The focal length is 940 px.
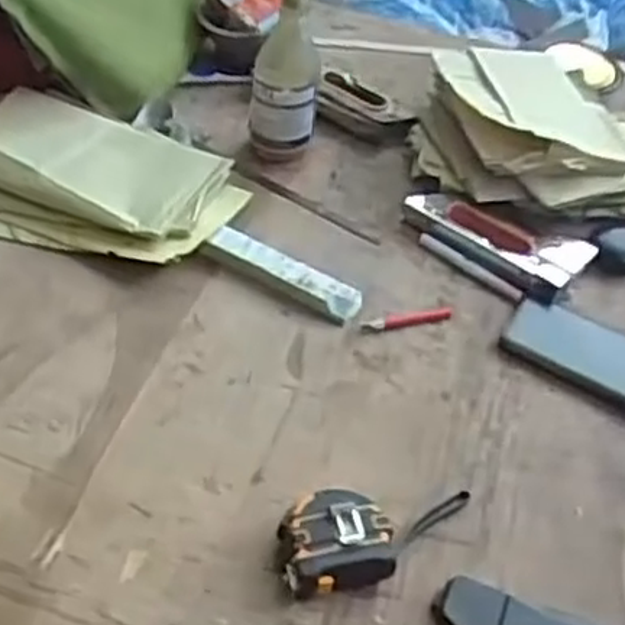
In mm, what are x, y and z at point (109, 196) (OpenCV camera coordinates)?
(-198, -113, 912)

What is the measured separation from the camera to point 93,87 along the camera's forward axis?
3.343 feet

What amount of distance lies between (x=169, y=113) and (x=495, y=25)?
591 mm

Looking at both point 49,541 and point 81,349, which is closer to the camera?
point 49,541

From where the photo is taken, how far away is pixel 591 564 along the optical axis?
0.70 m

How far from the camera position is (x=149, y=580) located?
65.2 centimetres

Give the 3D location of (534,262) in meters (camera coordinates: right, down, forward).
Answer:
(0.211, -0.047, 0.908)

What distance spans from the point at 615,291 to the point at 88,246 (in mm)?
511

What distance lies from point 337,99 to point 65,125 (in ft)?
1.03

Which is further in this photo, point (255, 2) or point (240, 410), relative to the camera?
point (255, 2)

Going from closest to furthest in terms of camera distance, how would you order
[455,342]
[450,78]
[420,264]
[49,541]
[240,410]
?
[49,541], [240,410], [455,342], [420,264], [450,78]

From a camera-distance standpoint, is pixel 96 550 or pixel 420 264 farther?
pixel 420 264

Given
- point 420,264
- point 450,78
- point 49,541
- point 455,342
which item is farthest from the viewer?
point 450,78

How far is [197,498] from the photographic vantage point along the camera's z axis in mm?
708

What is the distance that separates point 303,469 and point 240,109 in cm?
52.9

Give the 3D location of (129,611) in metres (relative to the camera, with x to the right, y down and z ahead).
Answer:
(-0.126, 0.206, 0.634)

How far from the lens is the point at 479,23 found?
1.41m

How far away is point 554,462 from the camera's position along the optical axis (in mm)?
776

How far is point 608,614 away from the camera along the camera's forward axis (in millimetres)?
691

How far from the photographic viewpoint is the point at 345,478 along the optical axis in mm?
735

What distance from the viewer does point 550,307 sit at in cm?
89.6

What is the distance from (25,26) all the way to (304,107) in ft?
0.98

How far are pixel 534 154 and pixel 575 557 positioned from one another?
16.84 inches
